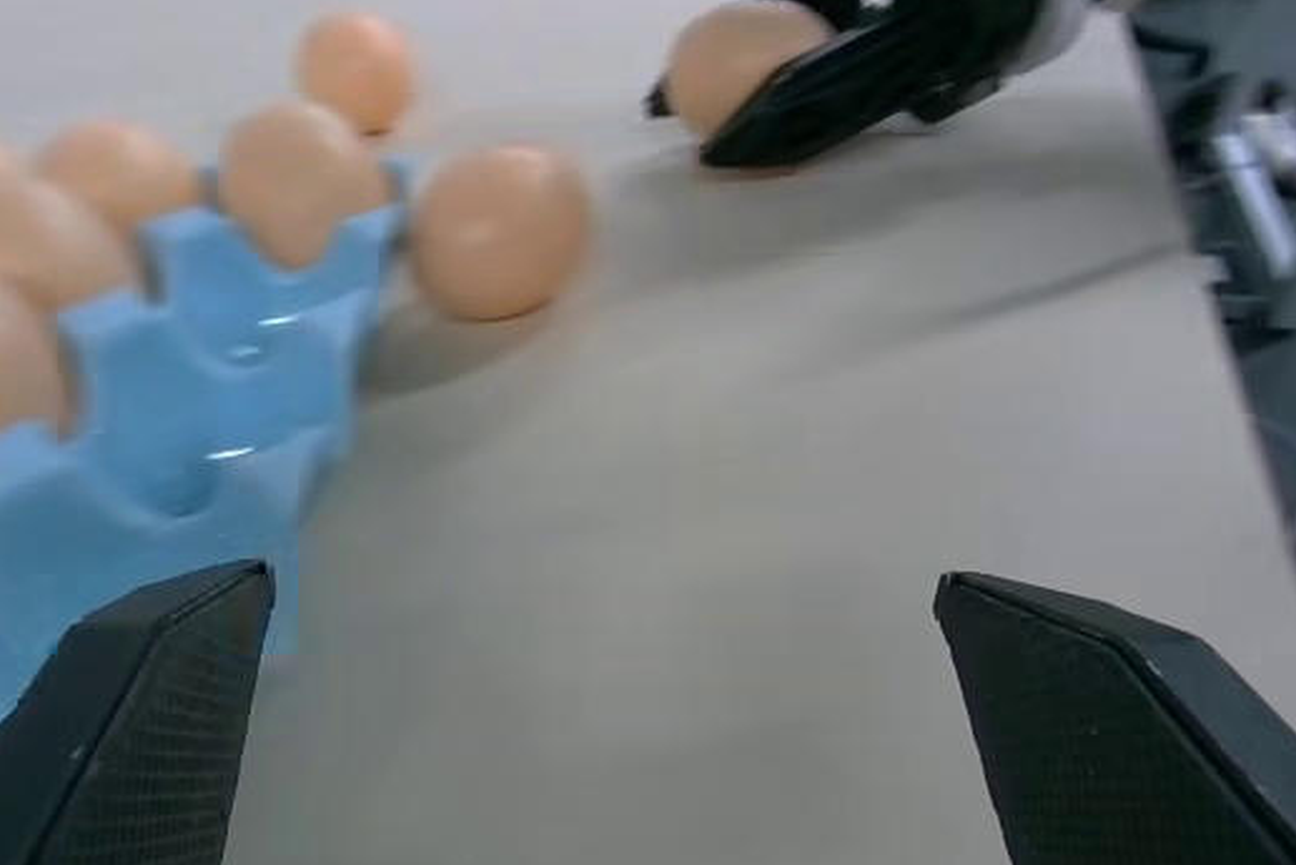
Tell me the width of the egg at 502,221 in the real world.
=> Best guess: 0.045 m.
